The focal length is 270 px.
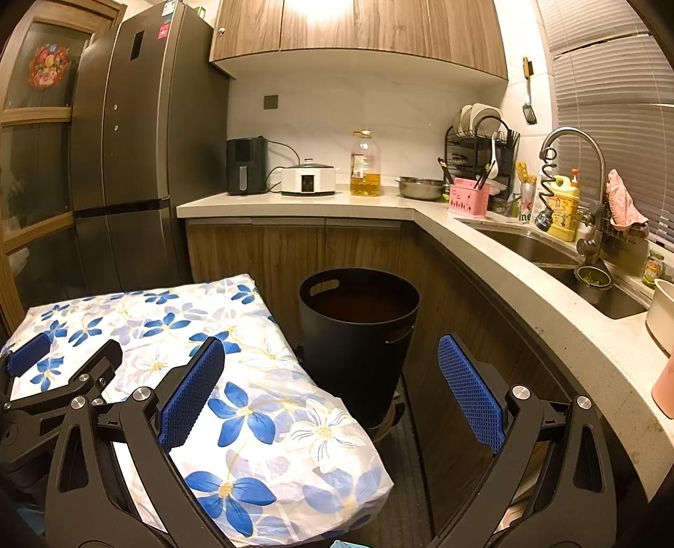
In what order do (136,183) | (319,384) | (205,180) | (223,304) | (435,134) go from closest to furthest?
(319,384), (223,304), (136,183), (205,180), (435,134)

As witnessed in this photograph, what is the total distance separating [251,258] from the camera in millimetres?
1049

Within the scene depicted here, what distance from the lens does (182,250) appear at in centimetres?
101.9

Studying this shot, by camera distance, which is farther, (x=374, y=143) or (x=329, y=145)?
(x=329, y=145)

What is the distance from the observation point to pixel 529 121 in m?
0.804

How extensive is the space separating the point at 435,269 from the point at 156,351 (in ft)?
2.494

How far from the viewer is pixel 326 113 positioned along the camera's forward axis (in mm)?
1301

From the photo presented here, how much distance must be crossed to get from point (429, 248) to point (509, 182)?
2.232 ft

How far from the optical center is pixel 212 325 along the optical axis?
1.577 ft

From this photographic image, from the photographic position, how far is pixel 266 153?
1256mm

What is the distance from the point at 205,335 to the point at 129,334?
17.1 cm

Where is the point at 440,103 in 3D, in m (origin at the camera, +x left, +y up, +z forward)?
(-0.628, 1.007, 1.251)

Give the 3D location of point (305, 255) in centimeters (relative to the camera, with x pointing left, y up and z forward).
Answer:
(12.6, 7.3, 104.3)

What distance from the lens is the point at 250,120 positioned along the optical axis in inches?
51.31

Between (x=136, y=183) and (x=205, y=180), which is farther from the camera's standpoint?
(x=205, y=180)

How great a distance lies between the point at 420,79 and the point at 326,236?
1.152 meters

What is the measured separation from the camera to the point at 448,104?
124.7cm

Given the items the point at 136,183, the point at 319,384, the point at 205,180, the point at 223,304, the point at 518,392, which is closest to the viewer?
the point at 518,392

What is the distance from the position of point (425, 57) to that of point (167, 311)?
4.582 feet

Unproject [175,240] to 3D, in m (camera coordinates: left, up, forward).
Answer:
(0.684, 0.136, 0.966)

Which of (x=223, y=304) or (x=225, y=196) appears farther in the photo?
(x=225, y=196)

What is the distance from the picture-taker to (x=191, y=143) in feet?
3.193

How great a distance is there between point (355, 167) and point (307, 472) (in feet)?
4.084
